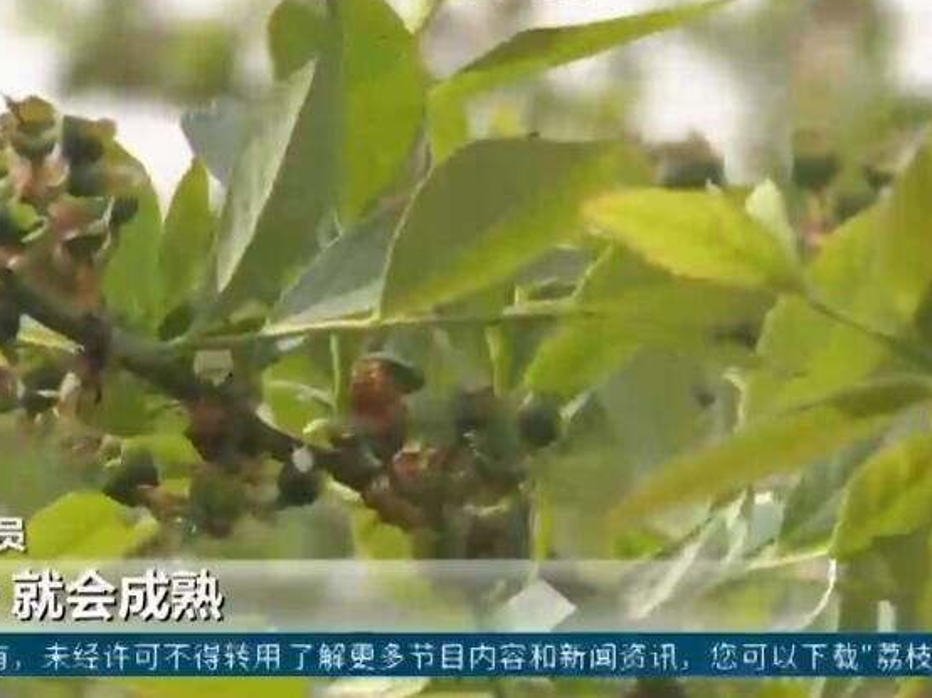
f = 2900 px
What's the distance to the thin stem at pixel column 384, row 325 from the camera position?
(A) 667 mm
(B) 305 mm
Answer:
(B)
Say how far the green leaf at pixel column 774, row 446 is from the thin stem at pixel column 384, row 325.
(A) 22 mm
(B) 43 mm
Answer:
(B)
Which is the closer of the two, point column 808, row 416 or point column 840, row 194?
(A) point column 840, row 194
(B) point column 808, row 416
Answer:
(B)
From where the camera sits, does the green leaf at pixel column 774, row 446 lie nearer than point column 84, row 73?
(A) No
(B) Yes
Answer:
(B)
